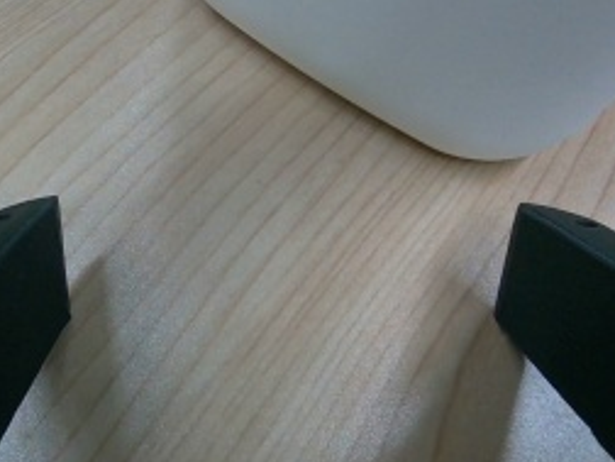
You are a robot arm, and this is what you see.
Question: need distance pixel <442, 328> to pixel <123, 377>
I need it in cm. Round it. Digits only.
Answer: 6

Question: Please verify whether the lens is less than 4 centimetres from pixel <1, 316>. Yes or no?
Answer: No.

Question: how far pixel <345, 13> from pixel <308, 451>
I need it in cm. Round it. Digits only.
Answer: 8

